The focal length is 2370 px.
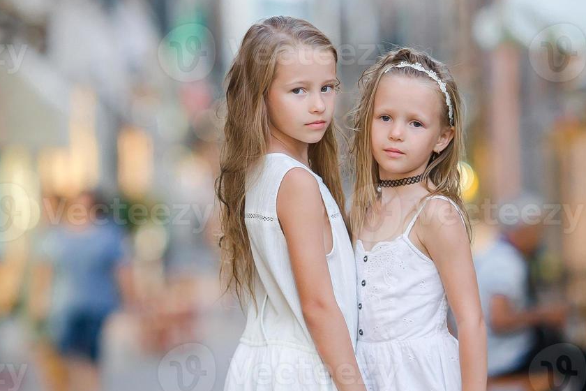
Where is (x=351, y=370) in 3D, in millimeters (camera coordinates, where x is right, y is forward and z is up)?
(146, 5925, -437)

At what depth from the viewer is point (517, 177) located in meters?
47.8

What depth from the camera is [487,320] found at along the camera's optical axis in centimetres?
1311

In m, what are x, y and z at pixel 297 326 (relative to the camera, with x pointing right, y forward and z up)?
(0.01, 6.20, -0.34)

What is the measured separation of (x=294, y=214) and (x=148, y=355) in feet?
80.4

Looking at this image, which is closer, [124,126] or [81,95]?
[81,95]

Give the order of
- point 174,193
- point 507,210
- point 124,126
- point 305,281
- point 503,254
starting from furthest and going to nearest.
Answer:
1. point 174,193
2. point 124,126
3. point 507,210
4. point 503,254
5. point 305,281

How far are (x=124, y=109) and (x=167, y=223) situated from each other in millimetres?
4062

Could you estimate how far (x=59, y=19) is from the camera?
42.3 m

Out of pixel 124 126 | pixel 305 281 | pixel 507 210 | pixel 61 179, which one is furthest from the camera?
pixel 124 126

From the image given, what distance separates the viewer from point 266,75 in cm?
611

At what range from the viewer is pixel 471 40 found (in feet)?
190

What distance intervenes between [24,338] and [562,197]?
489 inches

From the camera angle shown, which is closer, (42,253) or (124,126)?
(42,253)

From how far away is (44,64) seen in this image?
123 ft

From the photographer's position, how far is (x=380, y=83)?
6.19m

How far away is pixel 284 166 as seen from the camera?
6113 mm

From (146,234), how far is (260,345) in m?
40.8

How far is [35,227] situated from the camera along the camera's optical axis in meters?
34.6

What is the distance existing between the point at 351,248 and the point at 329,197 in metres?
0.17

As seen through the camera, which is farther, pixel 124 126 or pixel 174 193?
pixel 174 193

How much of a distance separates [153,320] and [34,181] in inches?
279

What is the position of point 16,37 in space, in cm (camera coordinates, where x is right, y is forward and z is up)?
(-383, 3277, 219)
